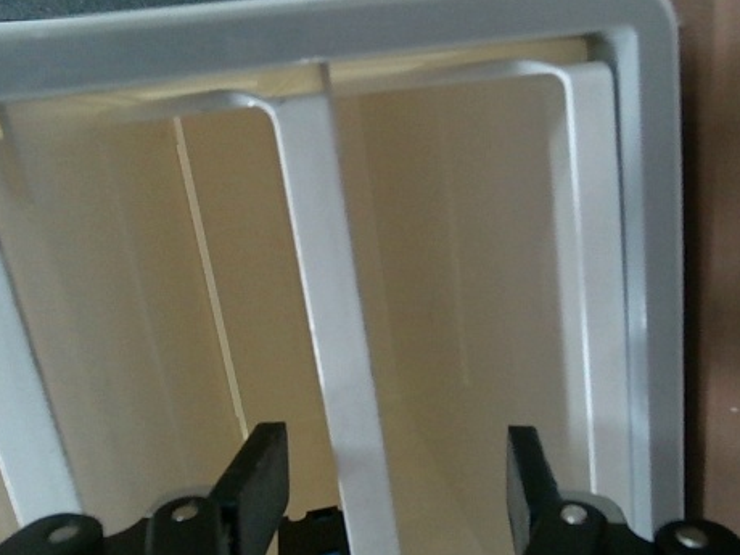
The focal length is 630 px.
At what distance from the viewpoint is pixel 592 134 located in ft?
0.463

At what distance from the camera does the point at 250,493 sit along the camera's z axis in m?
0.138

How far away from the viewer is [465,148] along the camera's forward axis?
0.685 ft

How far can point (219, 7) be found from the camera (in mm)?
113

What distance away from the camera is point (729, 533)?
0.338 feet

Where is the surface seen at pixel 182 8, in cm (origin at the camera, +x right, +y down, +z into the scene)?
(-3.3, -4.8, 11.2)

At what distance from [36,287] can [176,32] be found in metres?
0.063

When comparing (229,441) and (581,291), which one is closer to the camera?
(581,291)

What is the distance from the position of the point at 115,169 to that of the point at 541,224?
121 millimetres

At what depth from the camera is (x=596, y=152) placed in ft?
0.468

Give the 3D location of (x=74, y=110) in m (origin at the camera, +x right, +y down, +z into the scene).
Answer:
(-0.061, -0.035, 0.134)

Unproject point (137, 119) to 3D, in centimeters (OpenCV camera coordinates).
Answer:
(-4.8, -3.3, 13.3)

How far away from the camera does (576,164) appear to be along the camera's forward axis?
5.74 inches

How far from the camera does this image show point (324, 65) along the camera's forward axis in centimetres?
12.1

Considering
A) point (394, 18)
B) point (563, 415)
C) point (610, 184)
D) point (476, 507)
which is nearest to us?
point (394, 18)

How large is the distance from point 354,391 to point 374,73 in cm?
7.0

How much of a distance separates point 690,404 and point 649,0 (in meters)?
0.107

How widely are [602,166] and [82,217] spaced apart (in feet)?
0.422

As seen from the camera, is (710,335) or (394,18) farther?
(710,335)

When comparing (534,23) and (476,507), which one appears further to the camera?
(476,507)

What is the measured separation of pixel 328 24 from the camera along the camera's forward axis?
11.6 cm

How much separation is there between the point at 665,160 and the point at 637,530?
4.07 inches

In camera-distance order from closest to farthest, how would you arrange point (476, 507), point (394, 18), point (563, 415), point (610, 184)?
1. point (394, 18)
2. point (610, 184)
3. point (563, 415)
4. point (476, 507)
